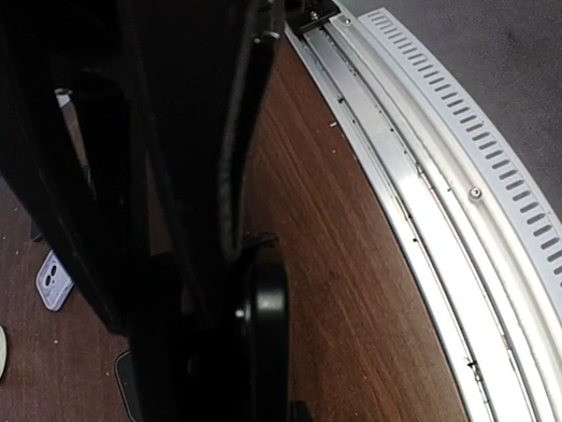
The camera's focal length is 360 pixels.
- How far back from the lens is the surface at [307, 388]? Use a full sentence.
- The estimated depth of the surface at [307, 388] from the camera is 25.3 cm.
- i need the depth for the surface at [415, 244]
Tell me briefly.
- The depth of the surface at [415, 244] is 27.0 cm.
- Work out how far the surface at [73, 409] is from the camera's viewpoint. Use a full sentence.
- Looking through the camera, the surface at [73, 409] is about 32.2 cm away.
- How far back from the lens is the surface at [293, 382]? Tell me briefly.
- The surface at [293, 382] sits 25.8 cm from the camera.
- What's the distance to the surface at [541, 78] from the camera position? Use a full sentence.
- Looking through the camera, the surface at [541, 78] is about 28.1 cm away.
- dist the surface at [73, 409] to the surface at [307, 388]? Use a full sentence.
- In the real scene, the surface at [73, 409] and the surface at [307, 388] are separated by 28.2 cm, point to point.
